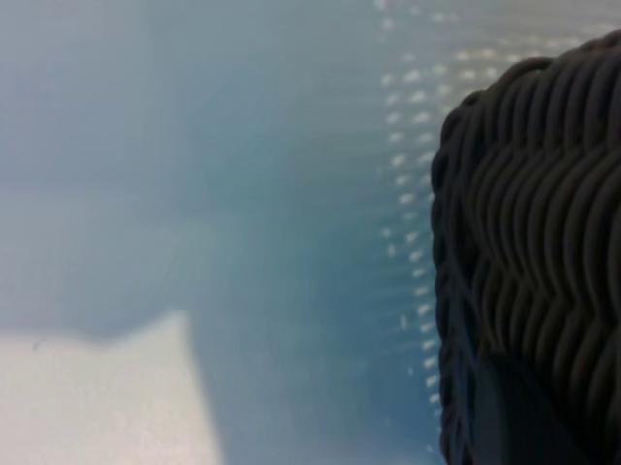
What's the distance to the point at (3,364) from the camera position in centimetres? Number only. 14.1
Is the point at (6,158) nearer than 8 cm to the camera or not? True or false? false
What's the 3D distance the point at (3,364) to the point at (6,158) in centimetres? Number only. 5.8
